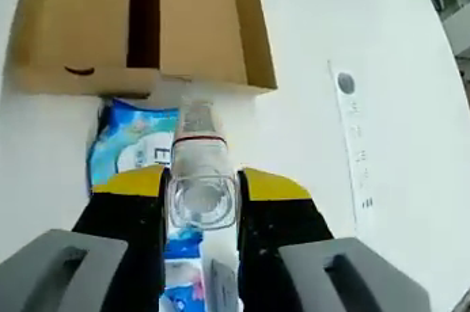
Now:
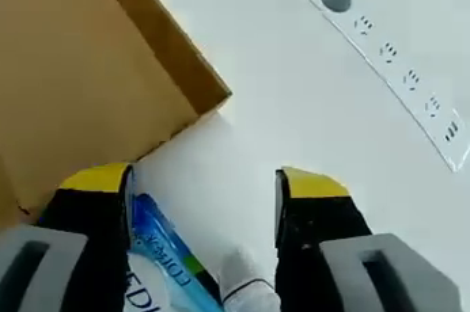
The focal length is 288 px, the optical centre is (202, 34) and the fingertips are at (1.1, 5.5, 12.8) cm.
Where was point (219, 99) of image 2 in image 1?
[266, 86]
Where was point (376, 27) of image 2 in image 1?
[359, 114]
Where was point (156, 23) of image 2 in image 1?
[256, 29]
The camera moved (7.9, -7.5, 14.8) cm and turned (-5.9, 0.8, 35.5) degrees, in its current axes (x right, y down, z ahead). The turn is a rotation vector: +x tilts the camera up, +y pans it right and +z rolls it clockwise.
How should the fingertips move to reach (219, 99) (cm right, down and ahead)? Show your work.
Same point in image 1: (266, 86)
Lens distortion: small
Without the rotation = (266, 86) rotated by (5.9, -0.8, -35.5) degrees = (271, 13)
Shift in y = 13 - 99 = -86 px
Pixels from centre = 13 - 34 = -21 px
Depth = (focal length * move down - pixels from centre * move ahead) / shift = (288 * (-7.5) - (-21) * 14.8) / (-86) = (-2160 - (-310.8)) / (-86) = -1849.2 / (-86) = 21.5 cm
Right of the camera: about 1.2 cm
Down from the camera: about 5.0 cm
Offset = (right, down, depth) - fingertips = (1.2, 5.0, 21.5) - (1.1, 5.5, 12.8) = (0.1, -0.5, 8.7) cm
If I closed now, would that point be between the fingertips? no
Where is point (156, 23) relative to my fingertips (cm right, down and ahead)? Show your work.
Same point in image 1: (256, 29)
Lens distortion: small
Without the rotation = (256, 29) rotated by (5.9, -0.8, -35.5) degrees = (231, -29)
Shift in x = 231 - 156 = 75 px
Pixels from centre = 231 - 202 = 29 px
Depth = (focal length * move right - pixels from centre * move ahead) / shift = (288 * 7.9 - 29 * 14.8) / 75 = (2275.2 - 429.2) / 75 = 1846 / 75 = 24.6 cm
Right of the camera = (x - centre x) * depth / focal length = (156 - 202) * 24.6 / 288 = -3.9 cm
Down from the camera = (y - centre y) * depth / focal length = (23 - 34) * 24.6 / 288 = -0.9 cm
Offset = (right, down, depth) - fingertips = (-3.9, -0.9, 24.6) - (1.1, 5.5, 12.8) = (-5.0, -6.4, 11.8) cm
If I closed now, would that point be between the fingertips? no
